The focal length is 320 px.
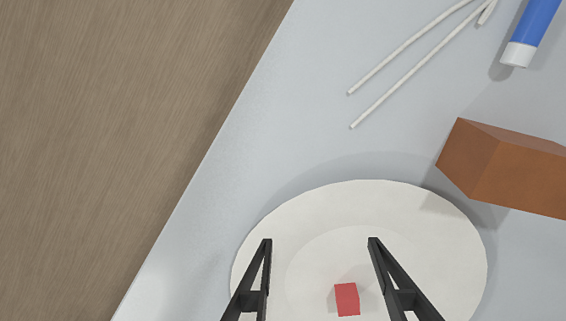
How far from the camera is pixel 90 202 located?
1.050 m

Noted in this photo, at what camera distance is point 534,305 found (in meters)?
0.332

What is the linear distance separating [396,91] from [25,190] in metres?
1.202

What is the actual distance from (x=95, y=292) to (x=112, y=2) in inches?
39.11

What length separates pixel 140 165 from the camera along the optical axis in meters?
0.998

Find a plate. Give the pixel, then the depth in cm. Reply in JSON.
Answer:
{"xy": [340, 255], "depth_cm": 30.5}

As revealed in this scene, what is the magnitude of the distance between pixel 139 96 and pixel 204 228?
737 millimetres

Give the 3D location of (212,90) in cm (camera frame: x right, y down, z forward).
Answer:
(-19.3, -19.4, 90.6)

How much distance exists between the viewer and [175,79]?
0.896 meters

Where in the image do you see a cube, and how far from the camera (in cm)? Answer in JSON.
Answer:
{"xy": [347, 299], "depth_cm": 29.9}

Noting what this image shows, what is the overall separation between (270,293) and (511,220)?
23.6 cm

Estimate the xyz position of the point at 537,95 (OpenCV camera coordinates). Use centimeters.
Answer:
(19.6, -5.0, 24.8)

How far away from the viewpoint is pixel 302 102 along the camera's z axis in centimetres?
25.3

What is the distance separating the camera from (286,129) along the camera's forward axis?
262 millimetres

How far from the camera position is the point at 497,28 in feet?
0.755

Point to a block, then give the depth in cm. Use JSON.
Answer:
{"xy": [521, 171], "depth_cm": 21.1}

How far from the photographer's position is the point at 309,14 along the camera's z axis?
22.9 centimetres
